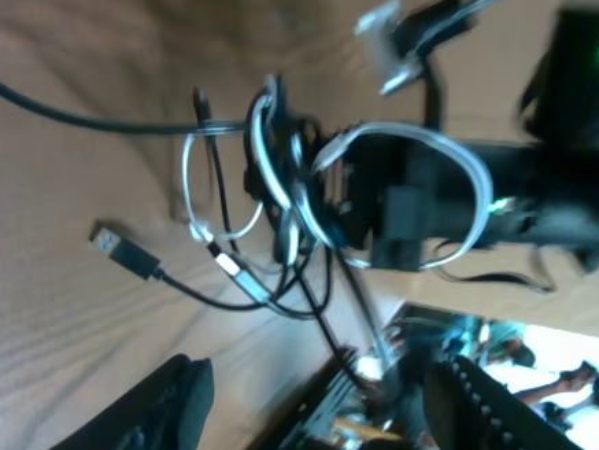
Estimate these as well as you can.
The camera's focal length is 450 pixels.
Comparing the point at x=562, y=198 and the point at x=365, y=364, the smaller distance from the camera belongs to the point at x=562, y=198.
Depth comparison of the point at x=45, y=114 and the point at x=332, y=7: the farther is the point at x=332, y=7.
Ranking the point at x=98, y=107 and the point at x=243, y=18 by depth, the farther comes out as the point at x=243, y=18.
